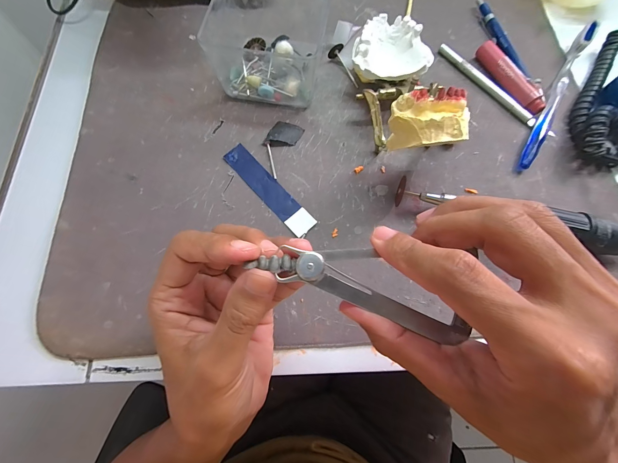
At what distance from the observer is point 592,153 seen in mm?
242

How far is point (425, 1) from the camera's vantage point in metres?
0.33

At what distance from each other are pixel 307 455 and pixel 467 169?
0.40 meters

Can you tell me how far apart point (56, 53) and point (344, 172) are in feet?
1.08

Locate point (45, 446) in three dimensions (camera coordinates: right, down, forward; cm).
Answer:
(-45.0, 36.7, 49.0)

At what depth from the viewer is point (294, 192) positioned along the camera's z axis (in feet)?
0.82

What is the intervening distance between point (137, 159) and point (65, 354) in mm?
165

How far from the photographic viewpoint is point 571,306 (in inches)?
3.88

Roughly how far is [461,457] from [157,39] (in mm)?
790

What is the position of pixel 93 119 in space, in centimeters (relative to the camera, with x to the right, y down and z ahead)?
(-20.3, -10.6, 27.1)

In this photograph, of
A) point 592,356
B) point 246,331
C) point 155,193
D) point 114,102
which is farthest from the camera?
point 114,102

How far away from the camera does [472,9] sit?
0.32 m

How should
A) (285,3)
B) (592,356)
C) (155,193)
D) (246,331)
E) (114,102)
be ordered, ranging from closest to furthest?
(592,356)
(246,331)
(155,193)
(114,102)
(285,3)

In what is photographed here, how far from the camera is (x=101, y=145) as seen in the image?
26.5cm

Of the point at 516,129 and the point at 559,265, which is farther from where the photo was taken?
the point at 516,129

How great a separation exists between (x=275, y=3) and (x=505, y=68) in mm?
246

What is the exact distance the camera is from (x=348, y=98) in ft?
0.93

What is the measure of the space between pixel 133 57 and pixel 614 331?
0.41 metres

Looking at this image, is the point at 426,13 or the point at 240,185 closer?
the point at 240,185

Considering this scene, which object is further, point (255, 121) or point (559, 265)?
point (255, 121)

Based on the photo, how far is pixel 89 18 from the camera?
318 mm

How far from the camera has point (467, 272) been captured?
0.10 m

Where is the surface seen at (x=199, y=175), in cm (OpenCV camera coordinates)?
(-9.8, -5.0, 25.6)
